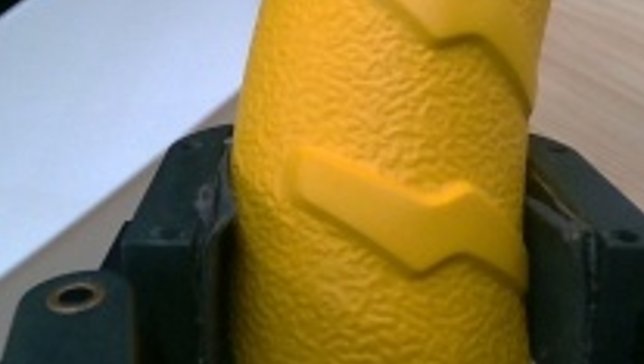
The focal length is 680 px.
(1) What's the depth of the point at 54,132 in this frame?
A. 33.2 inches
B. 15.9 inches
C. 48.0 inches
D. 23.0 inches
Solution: B
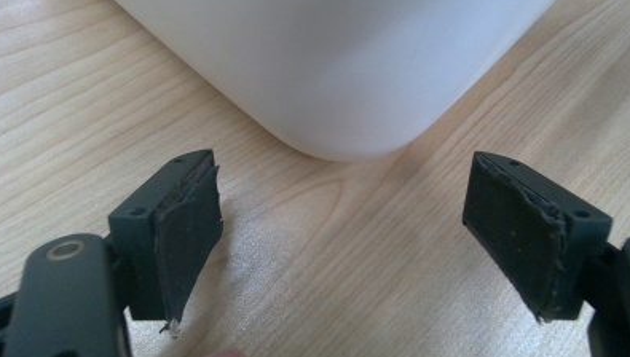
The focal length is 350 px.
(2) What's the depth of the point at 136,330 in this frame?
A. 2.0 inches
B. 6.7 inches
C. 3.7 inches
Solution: C
